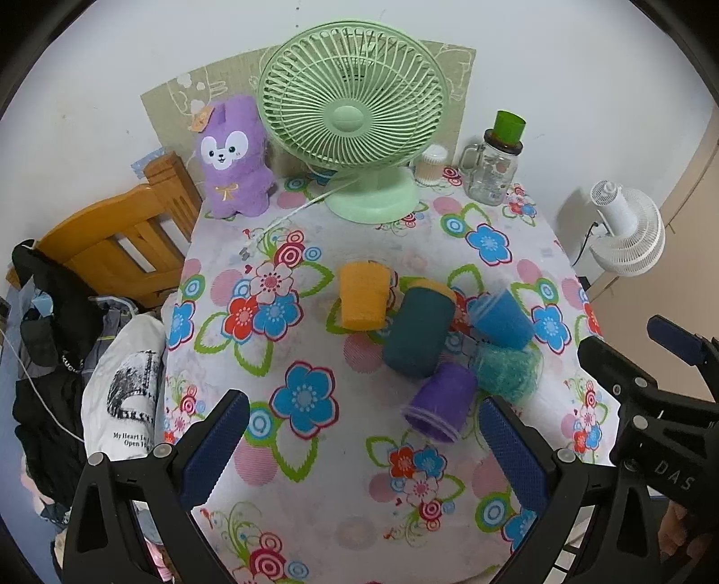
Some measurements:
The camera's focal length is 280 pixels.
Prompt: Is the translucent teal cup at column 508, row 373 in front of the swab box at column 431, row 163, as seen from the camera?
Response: yes

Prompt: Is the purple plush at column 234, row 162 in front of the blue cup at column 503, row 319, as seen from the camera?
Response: no

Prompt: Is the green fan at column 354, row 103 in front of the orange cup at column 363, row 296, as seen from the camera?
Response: yes

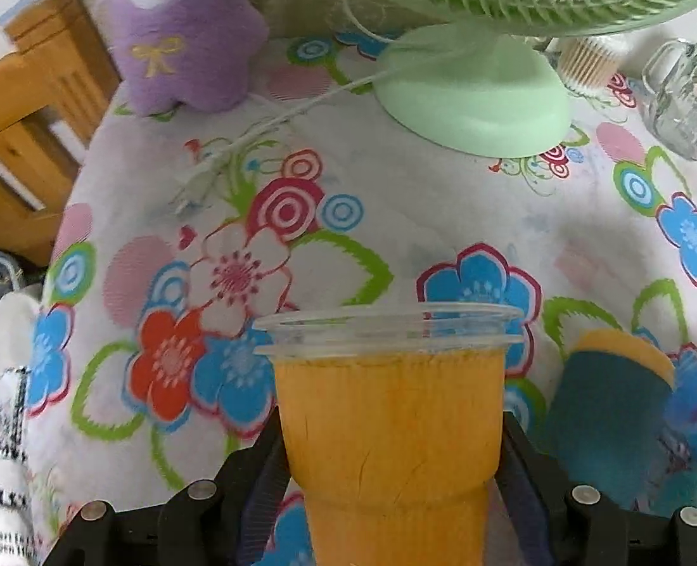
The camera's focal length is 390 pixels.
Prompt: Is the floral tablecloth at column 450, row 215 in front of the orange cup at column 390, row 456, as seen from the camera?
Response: no

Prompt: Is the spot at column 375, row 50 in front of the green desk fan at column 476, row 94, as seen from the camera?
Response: no

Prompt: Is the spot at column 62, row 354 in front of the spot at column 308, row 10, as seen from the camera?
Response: yes

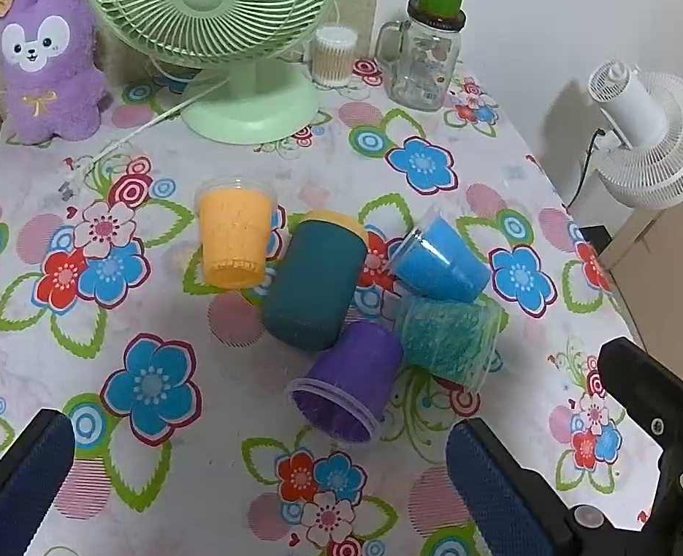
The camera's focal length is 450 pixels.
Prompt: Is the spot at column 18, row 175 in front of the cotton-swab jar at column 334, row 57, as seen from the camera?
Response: yes

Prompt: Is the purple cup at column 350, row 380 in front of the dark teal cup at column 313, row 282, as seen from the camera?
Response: yes

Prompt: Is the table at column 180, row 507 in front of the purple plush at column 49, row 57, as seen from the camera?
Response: yes

